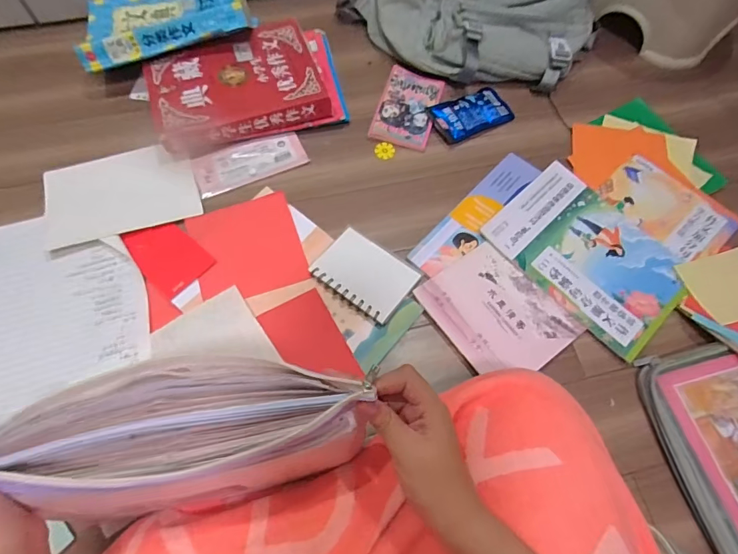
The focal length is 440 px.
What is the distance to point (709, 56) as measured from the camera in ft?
2.681

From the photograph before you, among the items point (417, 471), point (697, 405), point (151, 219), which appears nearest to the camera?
point (417, 471)

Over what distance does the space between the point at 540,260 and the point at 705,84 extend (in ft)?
1.907

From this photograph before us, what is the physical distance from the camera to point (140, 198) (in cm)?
65.4

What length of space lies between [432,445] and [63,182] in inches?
25.64

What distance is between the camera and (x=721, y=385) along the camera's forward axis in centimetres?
54.2

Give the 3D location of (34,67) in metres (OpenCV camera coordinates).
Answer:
(-0.576, -0.360, 0.761)

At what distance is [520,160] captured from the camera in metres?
0.684

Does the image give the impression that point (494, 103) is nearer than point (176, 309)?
No

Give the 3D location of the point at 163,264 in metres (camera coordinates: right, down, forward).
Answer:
(-0.280, -0.018, 0.603)

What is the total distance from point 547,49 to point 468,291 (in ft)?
1.484

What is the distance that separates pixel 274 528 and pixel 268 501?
25mm

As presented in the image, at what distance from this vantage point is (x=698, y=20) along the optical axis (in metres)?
0.768

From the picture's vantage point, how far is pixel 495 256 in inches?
24.48

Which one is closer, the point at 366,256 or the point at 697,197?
the point at 366,256

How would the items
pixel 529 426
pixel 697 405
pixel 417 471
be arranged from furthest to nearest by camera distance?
1. pixel 697 405
2. pixel 529 426
3. pixel 417 471

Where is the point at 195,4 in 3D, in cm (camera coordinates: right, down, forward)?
(-30.5, -47.8, 77.7)

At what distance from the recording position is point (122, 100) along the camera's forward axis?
0.748 metres

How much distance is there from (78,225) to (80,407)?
14.93 inches

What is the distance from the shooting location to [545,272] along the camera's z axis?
24.00 inches

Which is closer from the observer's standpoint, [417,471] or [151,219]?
[417,471]

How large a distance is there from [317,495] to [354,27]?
2.589ft

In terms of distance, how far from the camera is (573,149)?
0.714 metres
